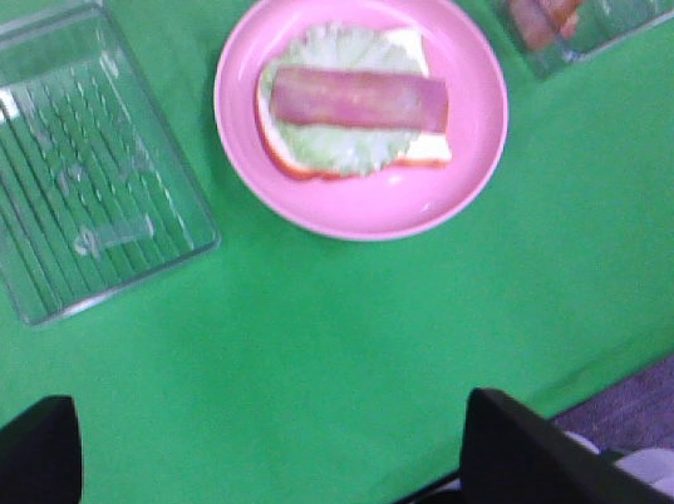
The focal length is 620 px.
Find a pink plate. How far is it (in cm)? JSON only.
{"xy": [399, 201], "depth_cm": 45.5}
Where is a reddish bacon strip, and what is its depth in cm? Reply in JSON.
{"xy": [349, 99], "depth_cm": 43.8}
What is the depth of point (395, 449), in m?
0.430
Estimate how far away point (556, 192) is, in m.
0.475
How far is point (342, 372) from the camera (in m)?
0.436
